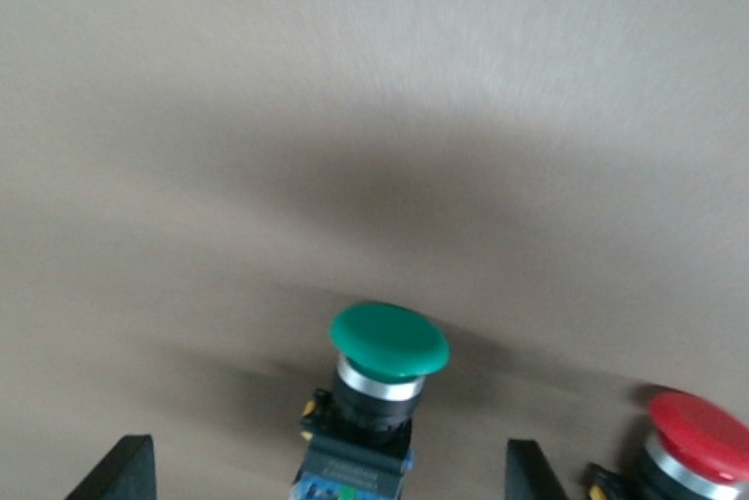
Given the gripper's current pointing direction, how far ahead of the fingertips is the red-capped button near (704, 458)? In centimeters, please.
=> 1.5 centimeters
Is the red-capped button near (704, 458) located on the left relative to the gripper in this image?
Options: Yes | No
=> No
